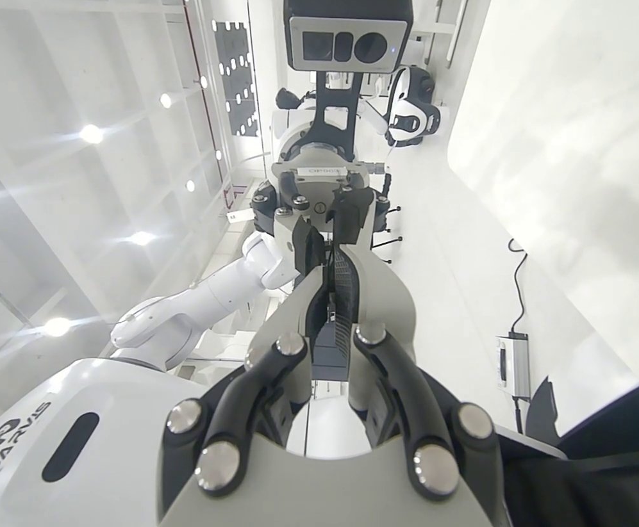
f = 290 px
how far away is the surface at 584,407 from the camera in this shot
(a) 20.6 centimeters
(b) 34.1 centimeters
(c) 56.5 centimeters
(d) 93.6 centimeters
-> c
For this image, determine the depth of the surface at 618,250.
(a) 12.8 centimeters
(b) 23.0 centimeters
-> b
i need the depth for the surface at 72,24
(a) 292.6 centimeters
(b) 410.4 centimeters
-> b
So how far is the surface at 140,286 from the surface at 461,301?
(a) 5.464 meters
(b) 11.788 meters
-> a
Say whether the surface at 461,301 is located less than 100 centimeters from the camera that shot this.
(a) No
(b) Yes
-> a
